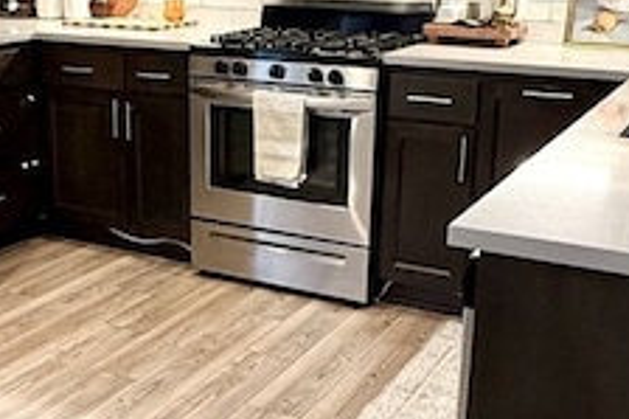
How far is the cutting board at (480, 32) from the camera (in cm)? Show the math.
Opposite edges: (423, 32), (523, 32)
True span ≈ 37.1 cm
Span in the image = 523 - 423 = 100 px
Focal length ≈ 950 px
Distance = focal length × true span / span in the image = 950 × 37.1 / 100 = 352.4 cm
